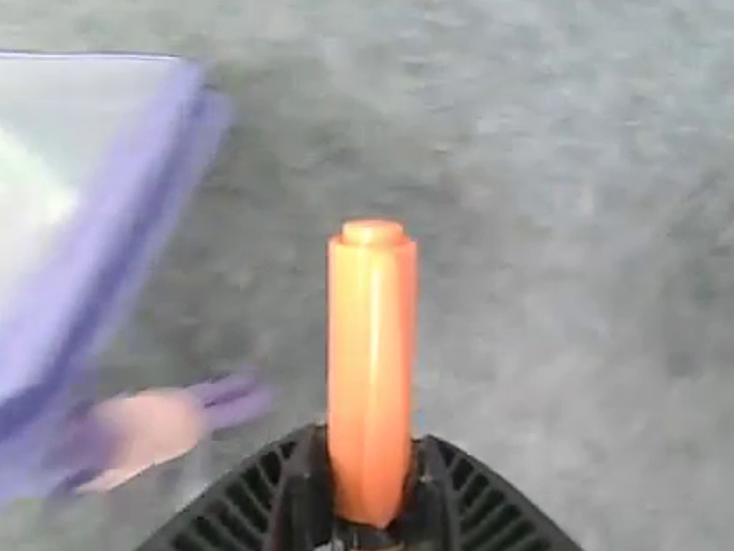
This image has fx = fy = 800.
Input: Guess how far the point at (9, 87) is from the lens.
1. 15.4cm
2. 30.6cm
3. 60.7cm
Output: 2
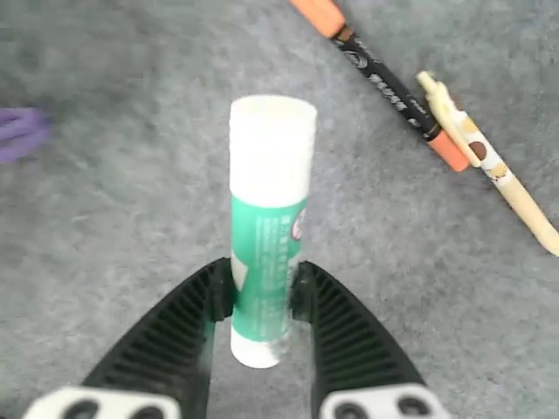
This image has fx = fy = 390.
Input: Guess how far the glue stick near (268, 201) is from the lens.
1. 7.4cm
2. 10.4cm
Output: 2
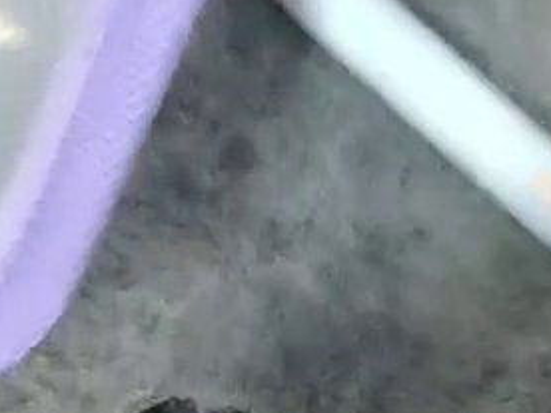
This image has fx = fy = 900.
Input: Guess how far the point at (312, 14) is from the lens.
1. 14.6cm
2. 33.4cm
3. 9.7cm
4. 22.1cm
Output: 1
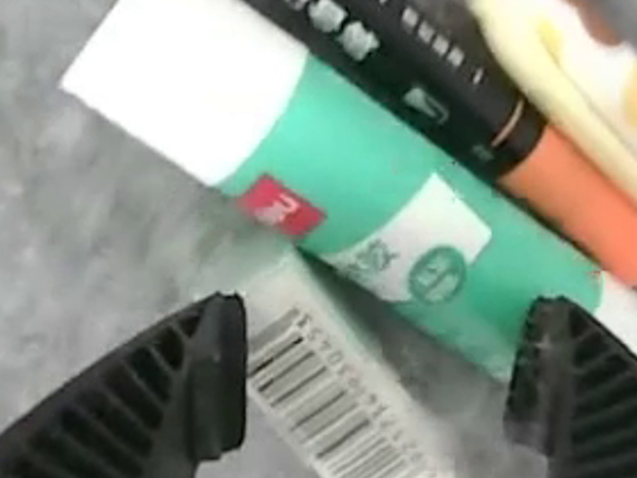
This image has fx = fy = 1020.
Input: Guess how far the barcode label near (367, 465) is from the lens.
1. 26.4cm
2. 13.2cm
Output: 2
